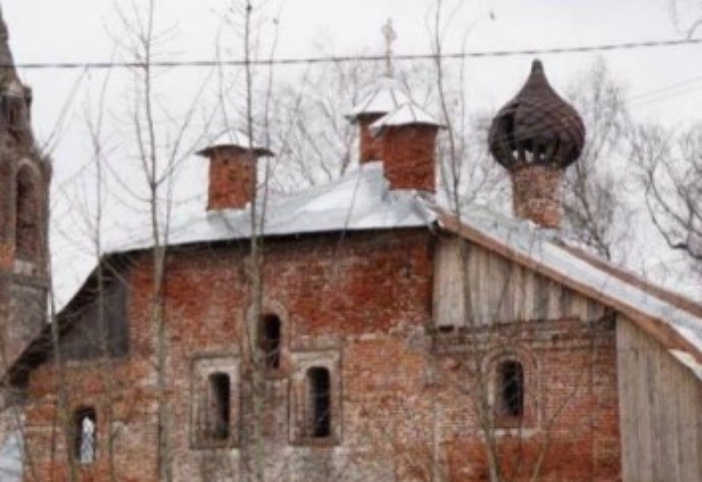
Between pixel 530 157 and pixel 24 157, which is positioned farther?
pixel 24 157

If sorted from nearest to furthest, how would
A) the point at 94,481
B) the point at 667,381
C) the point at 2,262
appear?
the point at 667,381 → the point at 94,481 → the point at 2,262

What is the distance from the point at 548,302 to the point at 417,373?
5.71 ft

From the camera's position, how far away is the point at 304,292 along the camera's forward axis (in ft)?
62.8

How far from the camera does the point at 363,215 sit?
749 inches

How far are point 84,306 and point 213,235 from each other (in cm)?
220

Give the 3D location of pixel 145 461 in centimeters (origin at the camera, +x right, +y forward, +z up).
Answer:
(-251, 1973, -270)

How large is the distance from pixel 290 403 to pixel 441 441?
200 cm

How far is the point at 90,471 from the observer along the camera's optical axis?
2029 cm

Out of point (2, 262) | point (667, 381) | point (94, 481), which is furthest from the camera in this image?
point (2, 262)

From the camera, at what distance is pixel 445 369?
59.8 ft

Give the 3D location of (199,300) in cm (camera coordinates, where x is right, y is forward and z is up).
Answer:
(-185, 1971, -73)

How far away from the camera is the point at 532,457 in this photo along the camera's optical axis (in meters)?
17.7

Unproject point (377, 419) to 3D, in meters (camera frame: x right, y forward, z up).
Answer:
(0.31, 18.53, -2.06)

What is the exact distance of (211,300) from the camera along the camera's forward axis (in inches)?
773

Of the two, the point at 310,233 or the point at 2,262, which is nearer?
the point at 310,233

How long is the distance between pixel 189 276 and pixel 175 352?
94 centimetres

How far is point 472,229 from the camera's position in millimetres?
18261

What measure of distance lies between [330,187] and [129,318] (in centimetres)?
302

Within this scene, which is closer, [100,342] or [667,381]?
[667,381]

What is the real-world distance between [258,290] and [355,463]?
4.73m

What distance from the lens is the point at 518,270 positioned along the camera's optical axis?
709 inches

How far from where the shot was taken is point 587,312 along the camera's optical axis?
57.9 feet
